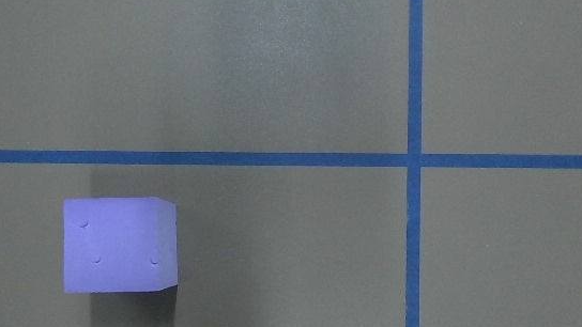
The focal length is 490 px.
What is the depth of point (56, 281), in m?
0.379
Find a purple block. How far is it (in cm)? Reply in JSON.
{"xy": [119, 238], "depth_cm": 31.6}
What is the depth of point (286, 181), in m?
0.374
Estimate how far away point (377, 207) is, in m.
0.370
